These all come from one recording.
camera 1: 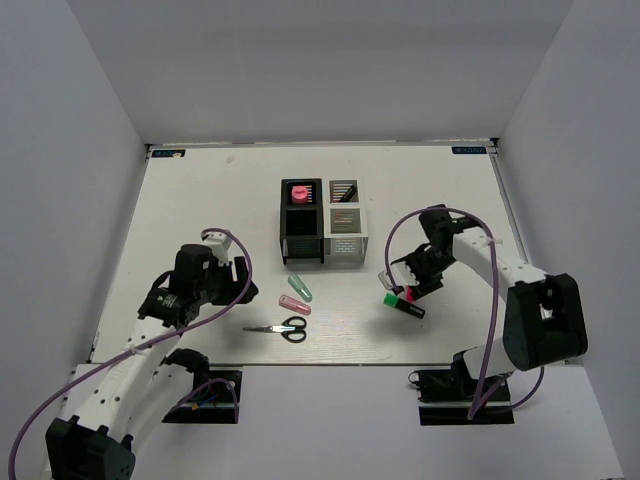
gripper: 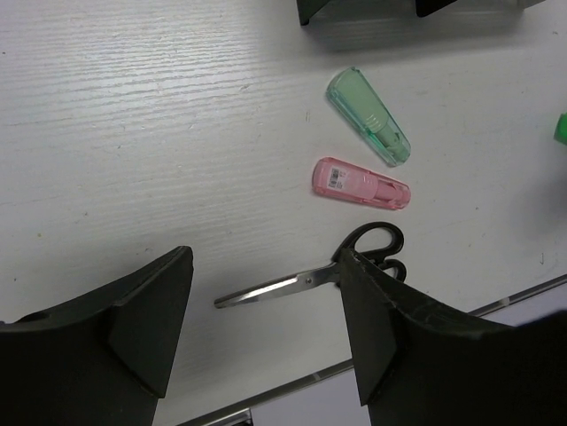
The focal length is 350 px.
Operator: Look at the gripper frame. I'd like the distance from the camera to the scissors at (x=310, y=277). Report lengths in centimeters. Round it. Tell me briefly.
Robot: About 27 cm.
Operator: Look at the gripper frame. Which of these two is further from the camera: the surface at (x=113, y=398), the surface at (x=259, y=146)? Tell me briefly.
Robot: The surface at (x=259, y=146) is farther.
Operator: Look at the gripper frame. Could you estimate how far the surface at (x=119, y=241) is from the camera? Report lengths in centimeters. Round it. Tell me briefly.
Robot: Roughly 22 cm.
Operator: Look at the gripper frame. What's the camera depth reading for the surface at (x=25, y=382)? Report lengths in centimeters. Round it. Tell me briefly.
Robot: Estimated at 6 cm.
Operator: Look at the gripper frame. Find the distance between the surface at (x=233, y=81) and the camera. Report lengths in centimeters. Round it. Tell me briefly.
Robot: The depth is 23 cm.
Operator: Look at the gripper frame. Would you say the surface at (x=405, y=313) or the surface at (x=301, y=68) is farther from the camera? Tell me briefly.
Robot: The surface at (x=301, y=68), it's more distant.
